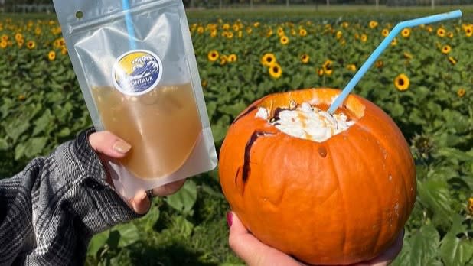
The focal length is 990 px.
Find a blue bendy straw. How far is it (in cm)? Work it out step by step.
Pixel: (383, 47)
Edge pixels: (327, 111), (459, 10)
Size in the image = sqrt((459 - 327)^2 + (111 - 10)^2) = 166 px
Physical size ≈ 16.5 cm
Distance from the camera = focal length * physical size / size in the image = 990 * 16.5 / 166 = 98.4 cm
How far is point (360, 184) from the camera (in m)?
0.967
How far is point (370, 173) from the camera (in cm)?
96.9
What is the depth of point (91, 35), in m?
0.946
